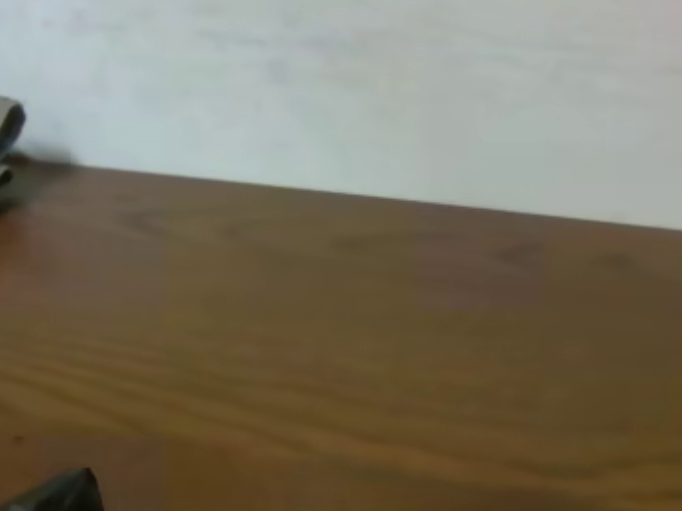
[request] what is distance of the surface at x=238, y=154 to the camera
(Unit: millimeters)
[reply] ~637mm
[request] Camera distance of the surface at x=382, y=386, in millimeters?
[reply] ~378mm
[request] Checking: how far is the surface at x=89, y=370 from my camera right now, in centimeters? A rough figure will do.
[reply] ~39cm
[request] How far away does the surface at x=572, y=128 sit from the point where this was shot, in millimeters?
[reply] ~528mm
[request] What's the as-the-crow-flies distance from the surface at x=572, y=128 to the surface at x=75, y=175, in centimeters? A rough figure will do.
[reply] ~48cm
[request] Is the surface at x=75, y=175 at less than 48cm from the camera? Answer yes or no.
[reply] No
